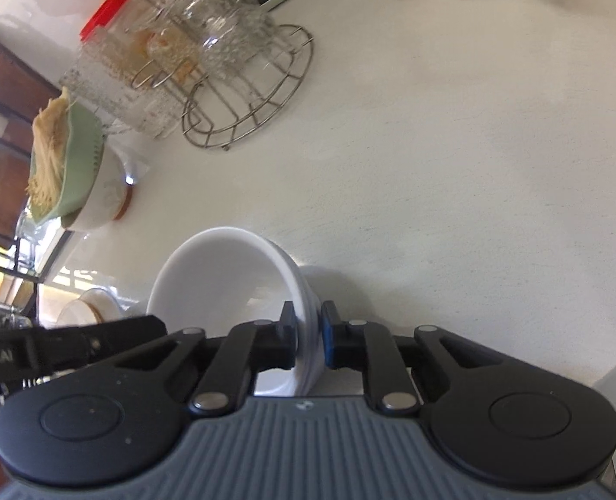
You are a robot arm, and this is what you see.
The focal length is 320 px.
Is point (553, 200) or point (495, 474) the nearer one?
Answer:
From the camera's viewpoint, the closer of point (553, 200) and point (495, 474) is point (495, 474).
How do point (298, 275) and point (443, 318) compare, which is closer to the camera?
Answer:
Of point (298, 275) and point (443, 318), the lower depth value goes to point (298, 275).
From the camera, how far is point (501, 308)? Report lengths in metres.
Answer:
In this image, the depth of point (501, 308) is roughly 0.147 meters.
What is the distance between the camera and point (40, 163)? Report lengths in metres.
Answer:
The distance between the lens and point (40, 163) is 0.243 meters.
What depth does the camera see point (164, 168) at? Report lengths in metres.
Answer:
The distance between the camera and point (164, 168) comes out to 0.328 meters.
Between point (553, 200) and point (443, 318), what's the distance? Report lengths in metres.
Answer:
Between point (553, 200) and point (443, 318), the distance is 0.095 meters.
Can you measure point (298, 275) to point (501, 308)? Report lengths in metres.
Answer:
The real-world distance between point (298, 275) and point (501, 308) is approximately 0.110 meters.
